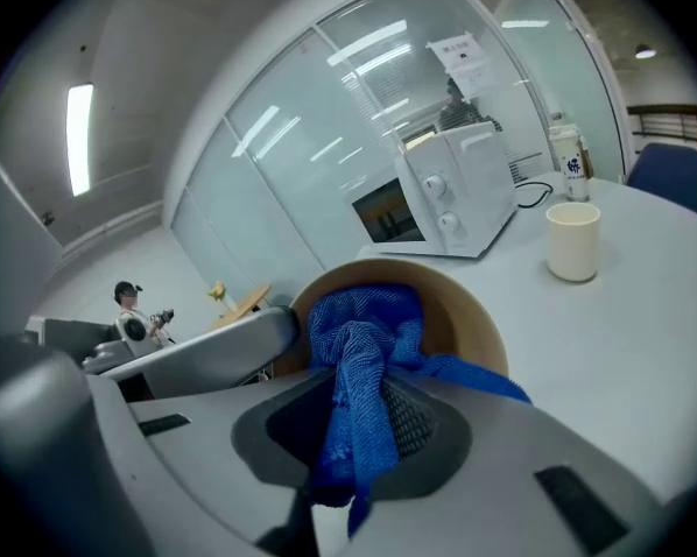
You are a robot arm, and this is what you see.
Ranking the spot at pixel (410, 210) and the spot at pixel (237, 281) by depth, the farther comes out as the spot at pixel (237, 281).
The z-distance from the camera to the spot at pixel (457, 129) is 0.24 meters.
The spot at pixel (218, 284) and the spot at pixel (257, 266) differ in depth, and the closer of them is the spot at pixel (218, 284).
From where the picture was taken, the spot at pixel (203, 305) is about 2.23 meters away.
